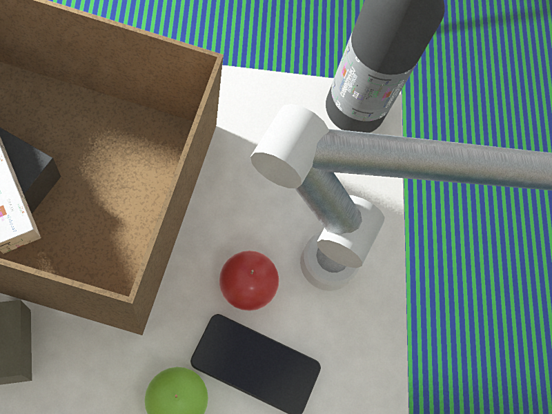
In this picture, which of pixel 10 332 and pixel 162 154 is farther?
pixel 162 154

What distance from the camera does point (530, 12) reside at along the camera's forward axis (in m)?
2.103

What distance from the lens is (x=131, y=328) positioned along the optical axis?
2.496 feet

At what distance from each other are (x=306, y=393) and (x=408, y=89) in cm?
133.5

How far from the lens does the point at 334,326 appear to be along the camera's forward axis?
0.823 m

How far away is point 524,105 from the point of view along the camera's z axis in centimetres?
197.0

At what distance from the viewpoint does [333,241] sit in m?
0.701

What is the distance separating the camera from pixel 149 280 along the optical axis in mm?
701

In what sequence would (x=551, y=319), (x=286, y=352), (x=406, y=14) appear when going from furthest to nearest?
1. (x=551, y=319)
2. (x=286, y=352)
3. (x=406, y=14)

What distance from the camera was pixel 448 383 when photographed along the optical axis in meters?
1.636

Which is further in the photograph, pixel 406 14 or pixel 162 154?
pixel 162 154

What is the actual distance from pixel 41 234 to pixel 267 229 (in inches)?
11.14

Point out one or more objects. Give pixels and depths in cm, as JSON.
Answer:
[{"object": "phone", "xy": [256, 364], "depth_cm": 78.5}]

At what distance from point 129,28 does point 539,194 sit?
145.8 cm

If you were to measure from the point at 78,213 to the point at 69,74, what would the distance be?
190mm

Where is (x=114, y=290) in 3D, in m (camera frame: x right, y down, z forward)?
(-0.196, 0.101, 0.801)

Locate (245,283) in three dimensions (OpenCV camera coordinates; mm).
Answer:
(-36, 88, 761)

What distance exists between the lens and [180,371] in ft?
2.387
